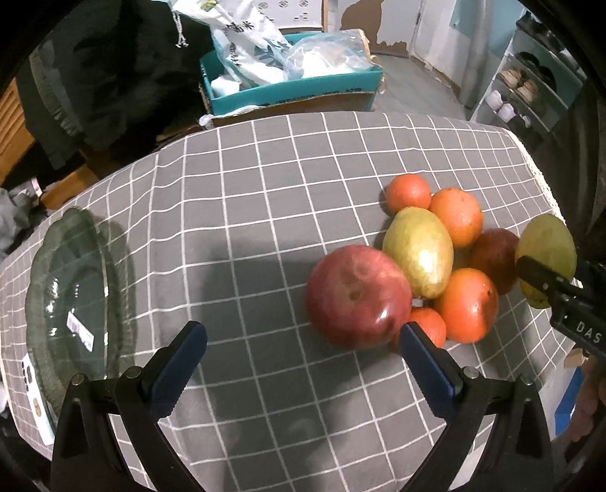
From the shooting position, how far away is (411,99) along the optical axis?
0.89m

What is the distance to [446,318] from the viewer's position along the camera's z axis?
15.5 cm

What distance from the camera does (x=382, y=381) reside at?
164 mm

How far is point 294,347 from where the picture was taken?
17.3cm

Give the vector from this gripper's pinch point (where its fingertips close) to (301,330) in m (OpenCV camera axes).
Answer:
(0.000, 0.025, 0.048)

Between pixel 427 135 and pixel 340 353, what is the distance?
28.7cm

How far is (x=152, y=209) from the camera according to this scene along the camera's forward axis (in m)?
0.20

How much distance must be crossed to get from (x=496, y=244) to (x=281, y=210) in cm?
21.1

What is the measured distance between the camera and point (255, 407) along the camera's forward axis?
14.8cm

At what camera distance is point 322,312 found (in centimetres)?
13.9

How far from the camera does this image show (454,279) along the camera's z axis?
0.524ft

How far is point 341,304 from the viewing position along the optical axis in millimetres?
136

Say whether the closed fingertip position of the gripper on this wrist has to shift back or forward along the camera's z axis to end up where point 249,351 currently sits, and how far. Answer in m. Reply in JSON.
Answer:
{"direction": "forward", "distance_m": 0.035}

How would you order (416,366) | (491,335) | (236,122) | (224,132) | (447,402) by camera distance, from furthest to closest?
(236,122) → (224,132) → (491,335) → (416,366) → (447,402)

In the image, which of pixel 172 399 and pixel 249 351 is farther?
pixel 249 351

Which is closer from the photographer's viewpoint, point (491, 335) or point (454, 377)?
point (454, 377)

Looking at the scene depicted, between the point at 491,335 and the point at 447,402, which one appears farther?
the point at 491,335

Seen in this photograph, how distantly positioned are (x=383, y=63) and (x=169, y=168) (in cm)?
157.0

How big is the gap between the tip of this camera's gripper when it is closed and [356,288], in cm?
3.7

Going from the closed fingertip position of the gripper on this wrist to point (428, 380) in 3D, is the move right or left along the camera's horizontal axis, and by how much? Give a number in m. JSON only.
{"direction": "right", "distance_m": 0.050}

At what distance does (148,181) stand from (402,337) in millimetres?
274

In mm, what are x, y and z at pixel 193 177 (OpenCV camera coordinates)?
(-110, -80, 210)

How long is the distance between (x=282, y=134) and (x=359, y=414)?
28.4 cm

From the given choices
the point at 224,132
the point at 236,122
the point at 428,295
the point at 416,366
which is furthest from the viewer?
the point at 236,122

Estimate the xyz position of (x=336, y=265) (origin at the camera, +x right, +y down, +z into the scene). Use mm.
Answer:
(22, 6, 144)

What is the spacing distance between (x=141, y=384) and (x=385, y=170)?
0.28m

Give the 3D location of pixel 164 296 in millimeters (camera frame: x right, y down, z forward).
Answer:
(-112, 34, 166)
